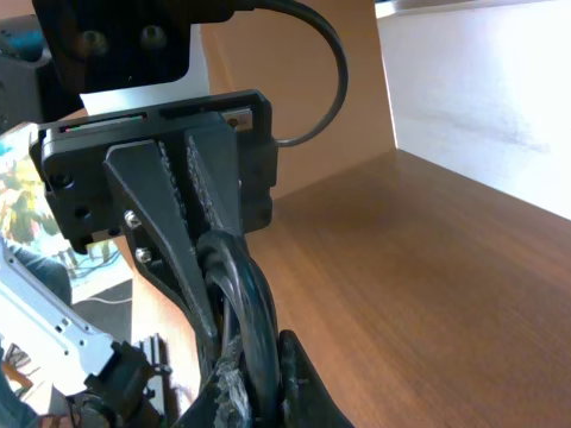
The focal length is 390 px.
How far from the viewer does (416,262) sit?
2.320ft

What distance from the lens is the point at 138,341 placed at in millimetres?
702

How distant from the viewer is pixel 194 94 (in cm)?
17.8

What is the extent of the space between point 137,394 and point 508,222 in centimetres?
68.8

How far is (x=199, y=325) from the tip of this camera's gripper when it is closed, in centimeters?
3.5

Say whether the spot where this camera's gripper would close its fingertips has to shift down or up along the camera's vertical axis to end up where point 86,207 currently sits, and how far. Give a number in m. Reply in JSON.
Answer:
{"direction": "up", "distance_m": 0.037}

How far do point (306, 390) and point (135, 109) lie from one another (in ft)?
0.45

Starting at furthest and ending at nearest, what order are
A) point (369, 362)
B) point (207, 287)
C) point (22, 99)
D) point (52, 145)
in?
point (369, 362) > point (22, 99) > point (52, 145) > point (207, 287)

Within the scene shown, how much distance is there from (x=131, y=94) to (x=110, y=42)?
3.8cm

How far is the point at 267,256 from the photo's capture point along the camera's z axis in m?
0.85

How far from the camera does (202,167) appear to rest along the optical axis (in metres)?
0.14

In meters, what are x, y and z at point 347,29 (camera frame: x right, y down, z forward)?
(0.153, -0.456, 0.952)

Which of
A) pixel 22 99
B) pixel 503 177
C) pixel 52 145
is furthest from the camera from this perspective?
pixel 503 177

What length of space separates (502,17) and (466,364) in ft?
1.87

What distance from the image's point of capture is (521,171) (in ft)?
2.48

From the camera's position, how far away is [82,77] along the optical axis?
13.8 centimetres

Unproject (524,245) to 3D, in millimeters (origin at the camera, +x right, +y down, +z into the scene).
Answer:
(408, 54, 673)

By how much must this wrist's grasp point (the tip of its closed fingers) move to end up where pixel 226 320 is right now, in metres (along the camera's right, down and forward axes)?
(-0.013, -0.005, 0.013)

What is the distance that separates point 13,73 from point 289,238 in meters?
0.72

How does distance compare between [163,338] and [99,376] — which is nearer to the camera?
[99,376]

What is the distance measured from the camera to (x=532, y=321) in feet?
1.79

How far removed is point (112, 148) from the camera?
0.458 ft

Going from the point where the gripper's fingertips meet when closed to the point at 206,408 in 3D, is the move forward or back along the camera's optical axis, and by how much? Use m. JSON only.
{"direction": "back", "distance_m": 0.036}

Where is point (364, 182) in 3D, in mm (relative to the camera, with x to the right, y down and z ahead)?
(206, -83, 1022)

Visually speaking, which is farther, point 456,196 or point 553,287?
point 456,196

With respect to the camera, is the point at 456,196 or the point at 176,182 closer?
the point at 176,182

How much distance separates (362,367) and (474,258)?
0.29 m
